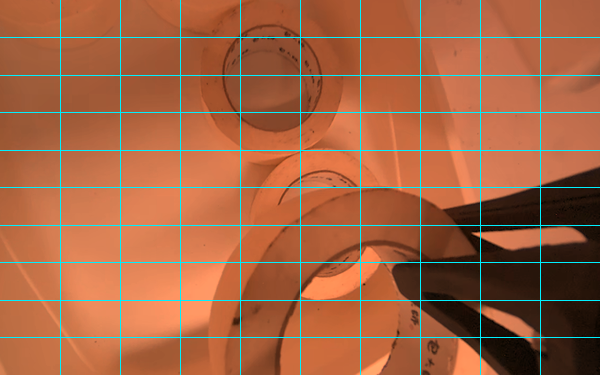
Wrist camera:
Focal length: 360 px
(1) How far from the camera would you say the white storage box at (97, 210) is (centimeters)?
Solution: 28.0 cm
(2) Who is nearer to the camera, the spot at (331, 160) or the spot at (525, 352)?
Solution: the spot at (525, 352)
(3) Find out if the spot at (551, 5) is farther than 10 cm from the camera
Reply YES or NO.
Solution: NO
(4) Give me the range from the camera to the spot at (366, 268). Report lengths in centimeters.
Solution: 28.9 cm
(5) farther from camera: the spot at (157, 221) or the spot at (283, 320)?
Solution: the spot at (157, 221)
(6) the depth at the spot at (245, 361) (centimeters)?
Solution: 10.8 cm
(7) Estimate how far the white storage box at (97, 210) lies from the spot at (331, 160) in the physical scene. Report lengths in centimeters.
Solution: 19.5 cm
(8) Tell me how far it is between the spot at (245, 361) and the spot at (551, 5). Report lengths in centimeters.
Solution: 10.9 cm
